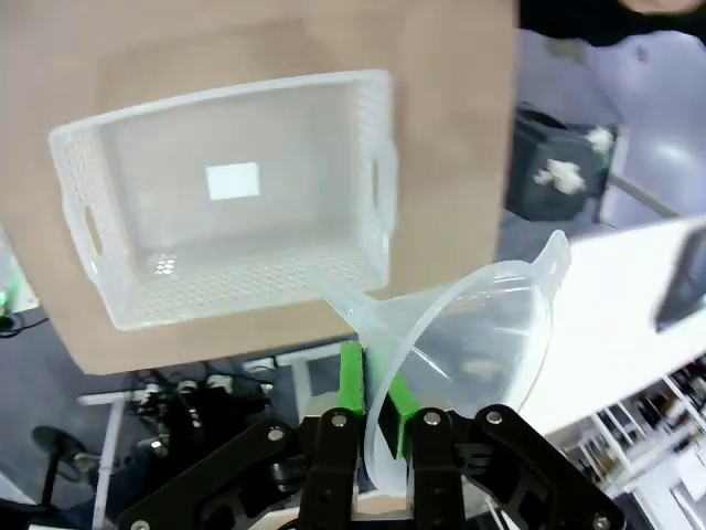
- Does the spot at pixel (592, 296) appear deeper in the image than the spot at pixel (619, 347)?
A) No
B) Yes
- A
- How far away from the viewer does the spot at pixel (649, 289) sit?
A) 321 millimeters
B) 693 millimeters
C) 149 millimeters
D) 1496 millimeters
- B
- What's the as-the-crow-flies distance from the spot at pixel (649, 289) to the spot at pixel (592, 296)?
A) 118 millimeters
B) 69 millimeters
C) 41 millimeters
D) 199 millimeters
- D
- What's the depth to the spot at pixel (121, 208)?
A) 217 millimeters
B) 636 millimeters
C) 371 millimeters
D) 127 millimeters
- C
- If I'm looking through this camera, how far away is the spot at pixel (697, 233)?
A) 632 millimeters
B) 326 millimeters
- A
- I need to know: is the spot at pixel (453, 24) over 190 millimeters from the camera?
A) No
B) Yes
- B
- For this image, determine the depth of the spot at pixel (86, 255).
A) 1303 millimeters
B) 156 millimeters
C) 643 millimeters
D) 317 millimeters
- D
